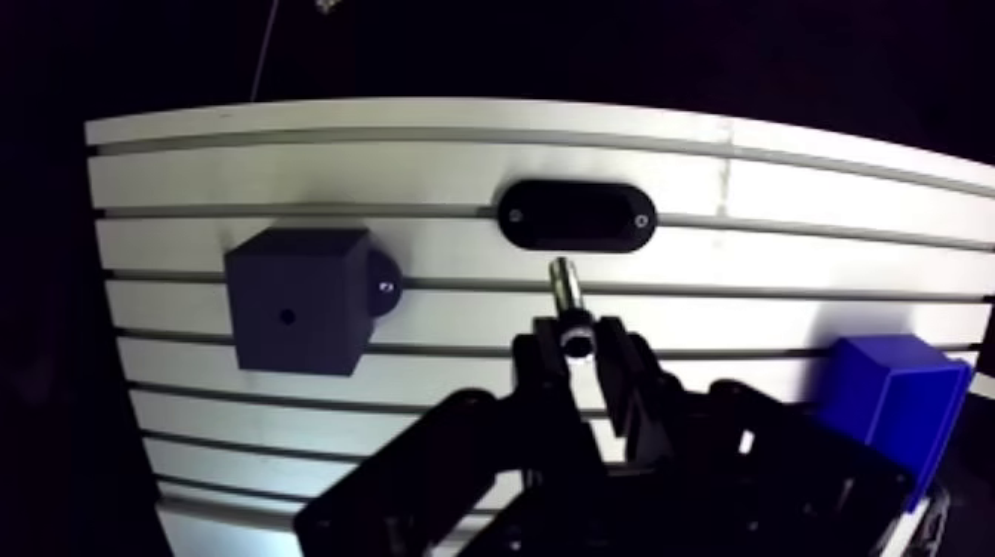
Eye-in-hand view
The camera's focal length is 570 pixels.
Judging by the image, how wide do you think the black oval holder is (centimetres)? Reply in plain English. Approximately 4.4 cm.
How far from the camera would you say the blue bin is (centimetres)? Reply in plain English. Around 39.8 cm.
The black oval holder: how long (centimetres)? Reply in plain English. It's about 10.4 cm long.
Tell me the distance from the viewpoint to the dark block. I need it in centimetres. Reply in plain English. It's 31.4 cm away.
